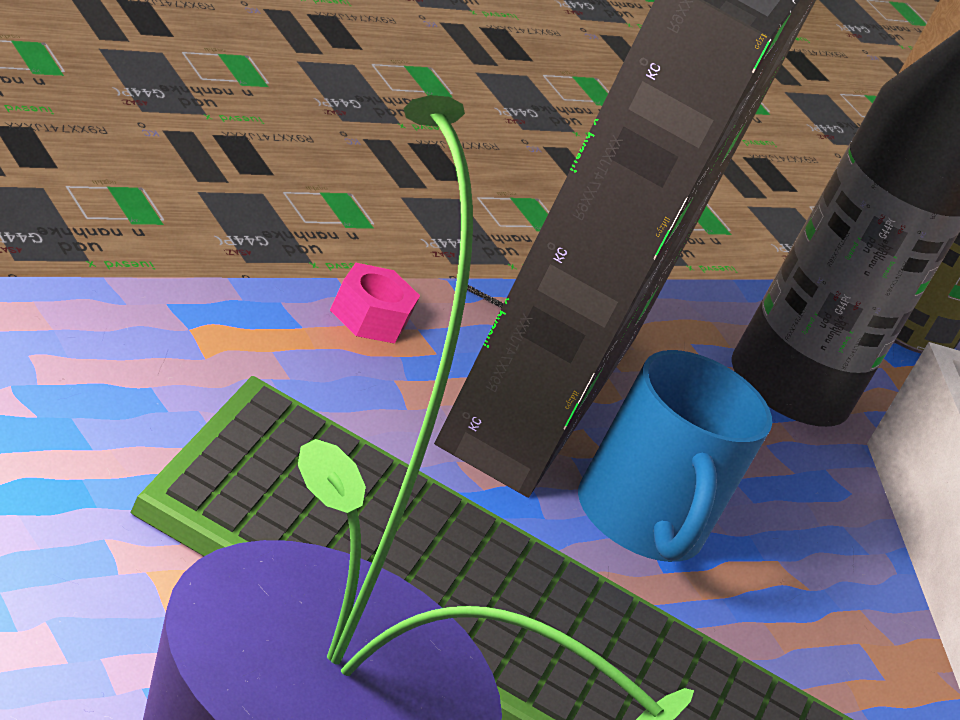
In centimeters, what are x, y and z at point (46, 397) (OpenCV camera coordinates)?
(-20.3, 1.8, 125.0)

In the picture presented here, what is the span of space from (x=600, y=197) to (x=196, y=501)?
23.8 centimetres

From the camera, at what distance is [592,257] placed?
1273 mm

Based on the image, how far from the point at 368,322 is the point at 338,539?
0.637 feet

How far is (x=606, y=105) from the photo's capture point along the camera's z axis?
1.24m

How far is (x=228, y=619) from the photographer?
0.98m

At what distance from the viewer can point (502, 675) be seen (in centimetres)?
119.2

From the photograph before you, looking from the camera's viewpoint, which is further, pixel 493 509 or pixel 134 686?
pixel 493 509

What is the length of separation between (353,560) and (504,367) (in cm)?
35.6

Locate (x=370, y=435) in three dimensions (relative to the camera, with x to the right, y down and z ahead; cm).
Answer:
(-5.4, 3.8, 133.1)

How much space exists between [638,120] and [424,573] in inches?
9.10

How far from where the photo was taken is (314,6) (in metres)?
3.74

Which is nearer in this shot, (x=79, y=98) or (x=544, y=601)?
(x=544, y=601)

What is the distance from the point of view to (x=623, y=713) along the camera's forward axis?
121.0 centimetres

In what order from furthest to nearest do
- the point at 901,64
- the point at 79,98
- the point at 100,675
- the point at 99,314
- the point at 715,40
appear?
the point at 901,64 > the point at 79,98 > the point at 99,314 > the point at 715,40 > the point at 100,675

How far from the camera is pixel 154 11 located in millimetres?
3546

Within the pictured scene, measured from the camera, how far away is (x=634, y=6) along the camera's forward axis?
4185mm
